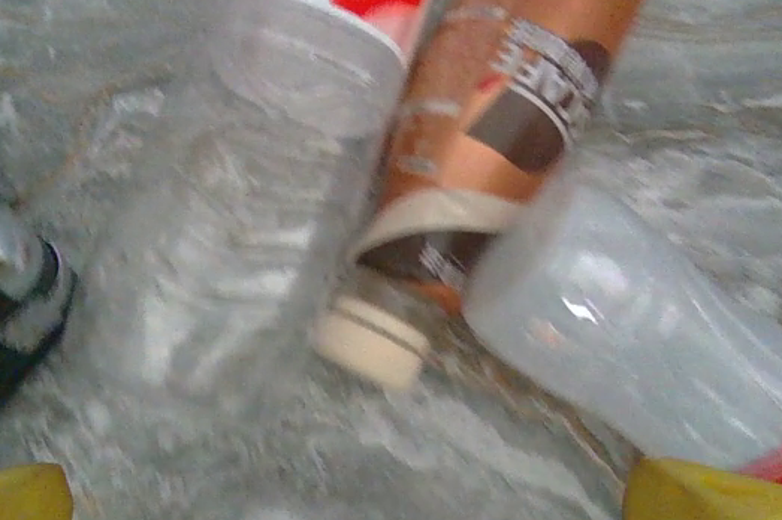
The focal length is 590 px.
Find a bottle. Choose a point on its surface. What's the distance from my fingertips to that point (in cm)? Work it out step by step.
Where the fingertips would meet: pixel (344, 494), depth ≈ 9.3 cm
Bottle: pixel (510, 75), depth ≈ 16.4 cm
Ahead = object depth - fingertip depth = 16.4 - 9.3 = 7.1 cm
Right of the fingertips ≈ 4.8 cm
Down from the fingertips ≈ -9.1 cm
Total distance = √(ahead² + right² + down²) = √(7.1² + 4.8² + (-9.1)²) = 12.5 cm
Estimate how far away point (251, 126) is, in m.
0.168
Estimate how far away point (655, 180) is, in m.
0.225
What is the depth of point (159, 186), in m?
0.179
